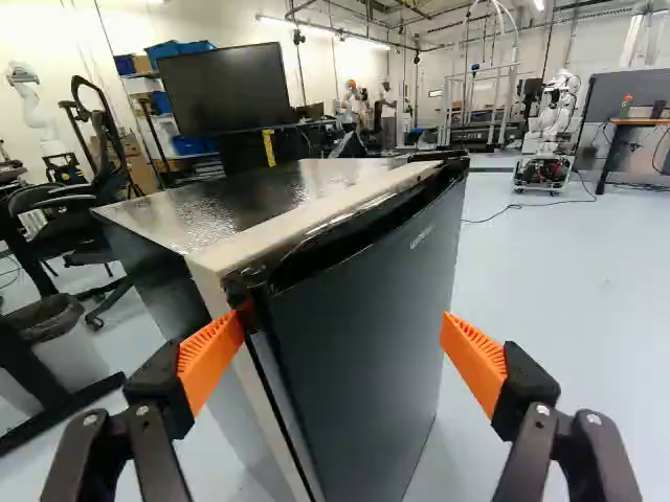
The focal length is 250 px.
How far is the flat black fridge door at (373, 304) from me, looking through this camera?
The depth is 9.8 in.
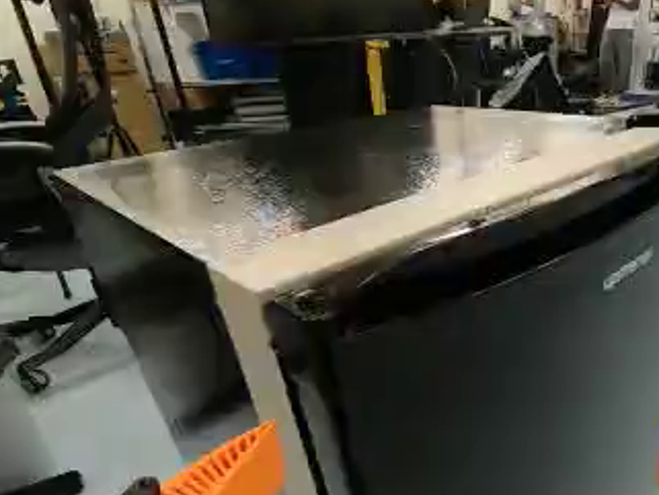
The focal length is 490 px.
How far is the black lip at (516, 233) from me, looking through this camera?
The depth is 9.6 in.
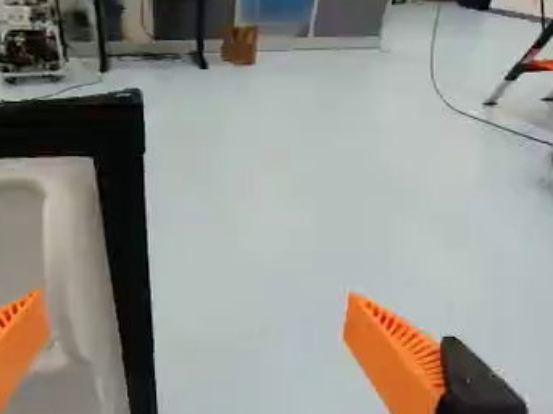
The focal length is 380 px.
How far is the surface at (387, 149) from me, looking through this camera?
The depth is 91.7 in.
